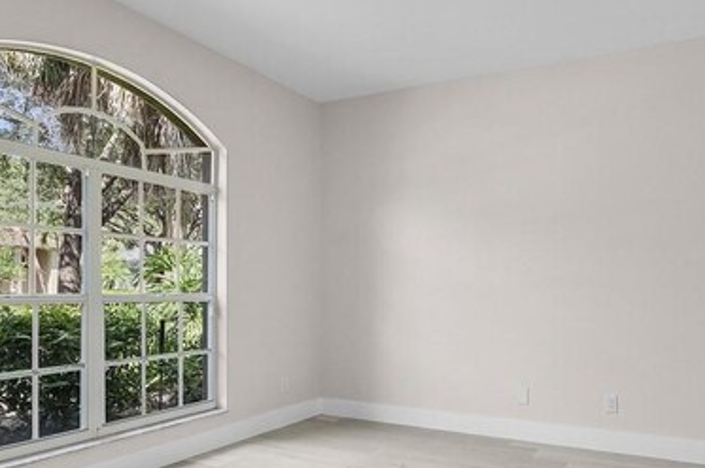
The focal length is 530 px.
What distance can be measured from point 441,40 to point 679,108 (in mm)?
1569

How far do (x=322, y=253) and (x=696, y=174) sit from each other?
2895 millimetres

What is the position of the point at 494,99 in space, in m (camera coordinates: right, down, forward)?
(1.07, -0.98, 3.91)

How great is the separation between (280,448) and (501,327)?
1.77 m

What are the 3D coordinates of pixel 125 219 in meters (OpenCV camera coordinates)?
(-1.34, -0.06, 3.39)

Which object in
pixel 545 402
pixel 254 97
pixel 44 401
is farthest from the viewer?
pixel 254 97

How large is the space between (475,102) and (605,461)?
2.67 meters

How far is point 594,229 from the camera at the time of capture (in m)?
3.41

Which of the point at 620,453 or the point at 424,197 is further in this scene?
the point at 424,197

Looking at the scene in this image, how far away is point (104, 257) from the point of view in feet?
10.6

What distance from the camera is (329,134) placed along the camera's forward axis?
471cm

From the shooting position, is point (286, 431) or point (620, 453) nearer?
point (620, 453)

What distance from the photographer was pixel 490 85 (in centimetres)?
394

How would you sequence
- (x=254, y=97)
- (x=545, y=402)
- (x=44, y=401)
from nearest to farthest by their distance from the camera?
(x=44, y=401) < (x=545, y=402) < (x=254, y=97)

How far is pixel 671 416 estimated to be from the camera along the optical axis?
301 cm

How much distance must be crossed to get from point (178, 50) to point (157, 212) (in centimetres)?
102

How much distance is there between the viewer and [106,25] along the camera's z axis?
10.6ft

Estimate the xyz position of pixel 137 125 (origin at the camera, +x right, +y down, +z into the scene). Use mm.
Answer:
(-1286, -638, 3497)

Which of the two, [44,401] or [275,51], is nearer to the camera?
[44,401]

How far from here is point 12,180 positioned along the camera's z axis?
2895 mm

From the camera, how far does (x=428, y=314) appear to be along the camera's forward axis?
4042 millimetres

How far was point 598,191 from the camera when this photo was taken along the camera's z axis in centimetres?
343

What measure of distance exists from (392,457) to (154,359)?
64.4 inches
